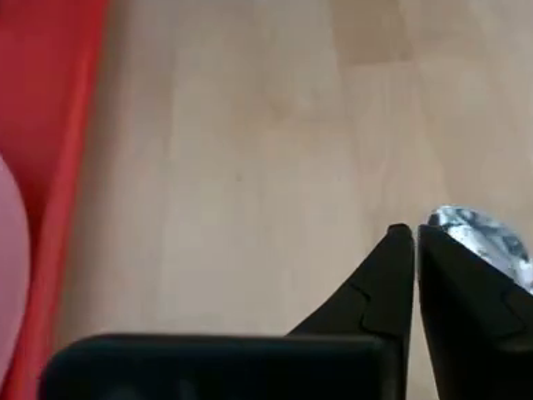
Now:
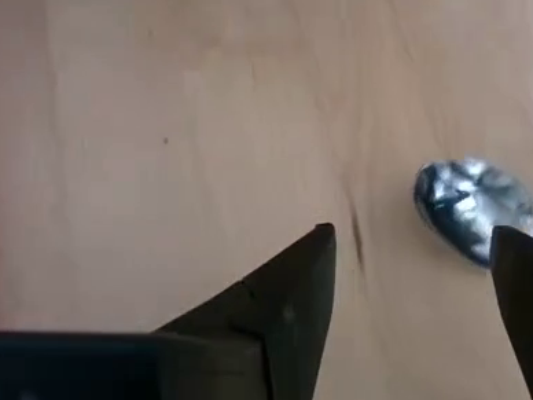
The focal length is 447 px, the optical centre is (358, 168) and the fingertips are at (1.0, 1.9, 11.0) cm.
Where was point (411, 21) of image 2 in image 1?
[437, 107]
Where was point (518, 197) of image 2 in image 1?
[503, 236]
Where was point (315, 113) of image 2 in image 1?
[354, 168]
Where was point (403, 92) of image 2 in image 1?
[425, 158]
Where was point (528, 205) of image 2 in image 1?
[521, 251]
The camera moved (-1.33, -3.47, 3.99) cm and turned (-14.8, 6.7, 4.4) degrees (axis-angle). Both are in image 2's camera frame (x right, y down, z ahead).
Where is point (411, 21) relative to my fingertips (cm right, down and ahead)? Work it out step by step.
Match in image 1: (437, 107)
Lens distortion: small
Corrected for the turn = (437, 107) rotated by (14.8, -6.7, -4.4) degrees = (378, -20)
Disparity in y = -20 - 21 = -41 px
Pixels from centre = -20 - 168 = -188 px
Depth = (focal length * move down - pixels from centre * move ahead) / disparity = (447 * (-3.47) - (-188) * 3.99) / (-41) = (-1551.09 - (-750.12)) / (-41) = -800.97 / (-41) = 19.5 cm
Right of the camera = (x - centre x) * depth / focal length = (411 - 358) * 19.5 / 447 = 2.3 cm
Down from the camera = (y - centre y) * depth / focal length = (21 - 168) * 19.5 / 447 = -6.4 cm
Offset = (right, down, depth) - fingertips = (2.3, -6.4, 19.5) - (1.0, 1.9, 11.0) = (1.3, -8.3, 8.5) cm
Between the fingers? no
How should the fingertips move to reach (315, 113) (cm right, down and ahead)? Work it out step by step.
Match in image 1: (354, 168)
Lens distortion: small
Corrected for the turn = (354, 168) rotated by (14.8, -6.7, -4.4) degrees = (296, 52)
Disparity in y = 52 - 113 = -61 px
Pixels from centre = 52 - 168 = -116 px
Depth = (focal length * move down - pixels from centre * move ahead) / disparity = (447 * (-3.47) - (-116) * 3.99) / (-61) = (-1551.09 - (-462.84)) / (-61) = -1088.25 / (-61) = 17.8 cm
Right of the camera = (x - centre x) * depth / focal length = (315 - 358) * 17.8 / 447 = -1.7 cm
Down from the camera = (y - centre y) * depth / focal length = (113 - 168) * 17.8 / 447 = -2.2 cm
Offset = (right, down, depth) - fingertips = (-1.7, -2.2, 17.8) - (1.0, 1.9, 11.0) = (-2.7, -4.1, 6.8) cm
Between the fingers? no
